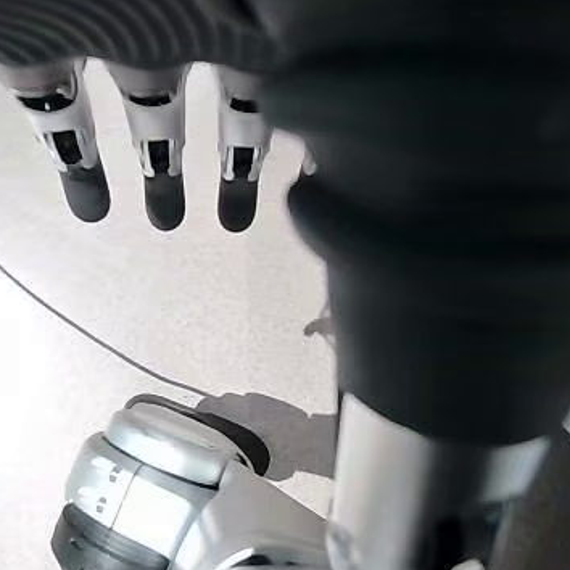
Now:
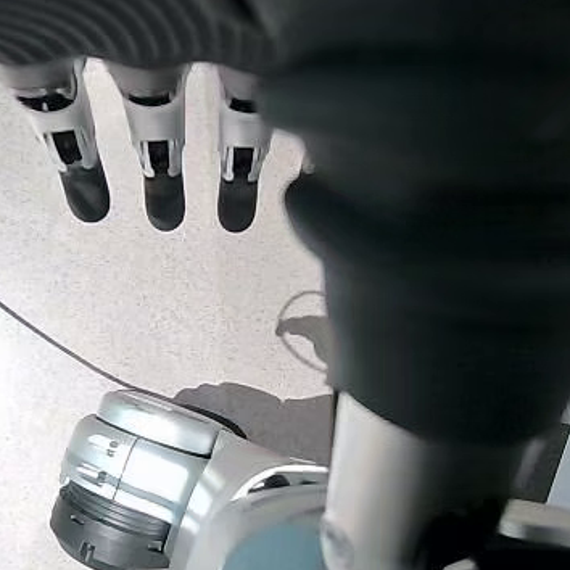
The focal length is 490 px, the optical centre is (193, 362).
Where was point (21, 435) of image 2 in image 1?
[42, 435]
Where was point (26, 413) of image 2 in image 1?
[48, 413]
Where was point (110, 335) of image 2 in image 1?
[134, 339]
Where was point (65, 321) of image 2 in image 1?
[90, 323]
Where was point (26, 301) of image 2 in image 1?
[52, 302]
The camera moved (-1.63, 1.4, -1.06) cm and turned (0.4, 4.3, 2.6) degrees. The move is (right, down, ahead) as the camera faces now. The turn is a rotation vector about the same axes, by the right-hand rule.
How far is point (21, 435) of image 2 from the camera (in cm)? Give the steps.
Match in image 1: (42, 435)
Lens distortion: small
Corrected for the turn = (42, 435) rotated by (-0.4, -4.3, -2.6) degrees = (4, 448)
Parallax in x = 4 - 21 = -17 px
Pixels from centre = 4 - 193 = -189 px
Depth = (focal length * move right - pixels from centre * move ahead) / parallax = (490 * (-1.63) - (-189) * (-1.06)) / (-17) = (-798.7 - 200.34) / (-17) = -999.04 / (-17) = 58.8 cm
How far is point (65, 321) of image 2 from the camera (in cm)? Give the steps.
Match in image 1: (90, 323)
Lens distortion: small
Corrected for the turn = (90, 323) rotated by (-0.4, -4.3, -2.6) degrees = (49, 331)
Parallax in x = 49 - 65 = -16 px
Pixels from centre = 49 - 193 = -144 px
Depth = (focal length * move right - pixels from centre * move ahead) / parallax = (490 * (-1.63) - (-144) * (-1.06)) / (-16) = (-798.7 - 152.64) / (-16) = -951.34 / (-16) = 59.5 cm
